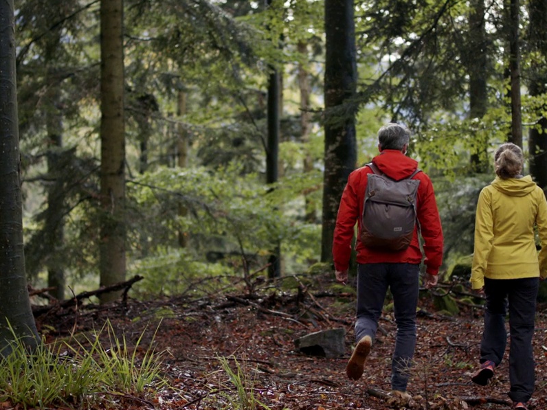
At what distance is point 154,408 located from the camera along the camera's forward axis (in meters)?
4.47

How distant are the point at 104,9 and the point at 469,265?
21.5ft

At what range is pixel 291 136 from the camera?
72.9 feet

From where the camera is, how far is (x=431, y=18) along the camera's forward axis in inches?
345

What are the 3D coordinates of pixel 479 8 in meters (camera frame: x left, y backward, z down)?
(-2.68, -8.54, -2.55)

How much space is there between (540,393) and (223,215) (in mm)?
7488

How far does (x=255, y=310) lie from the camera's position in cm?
788

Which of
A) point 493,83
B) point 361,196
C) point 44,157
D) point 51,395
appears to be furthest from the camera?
point 44,157

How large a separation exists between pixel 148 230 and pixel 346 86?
12.6ft

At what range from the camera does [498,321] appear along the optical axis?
5.49 metres

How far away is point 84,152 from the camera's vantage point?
519 inches

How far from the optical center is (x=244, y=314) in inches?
304

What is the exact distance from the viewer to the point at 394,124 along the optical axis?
5200 millimetres

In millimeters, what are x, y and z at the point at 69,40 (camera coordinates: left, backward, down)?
(3422, -11664, -2784)

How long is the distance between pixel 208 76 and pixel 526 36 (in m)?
7.00

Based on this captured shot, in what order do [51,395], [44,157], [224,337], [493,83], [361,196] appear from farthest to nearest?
[44,157] → [493,83] → [224,337] → [361,196] → [51,395]

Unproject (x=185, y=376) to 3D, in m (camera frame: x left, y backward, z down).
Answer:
(0.69, -5.40, 1.35)

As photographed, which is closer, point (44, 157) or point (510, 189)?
point (510, 189)

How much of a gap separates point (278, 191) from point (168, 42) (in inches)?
238

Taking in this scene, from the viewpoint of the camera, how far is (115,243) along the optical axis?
34.3 ft

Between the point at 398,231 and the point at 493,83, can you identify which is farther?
the point at 493,83

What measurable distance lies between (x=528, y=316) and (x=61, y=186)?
29.1ft

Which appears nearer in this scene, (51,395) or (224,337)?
(51,395)
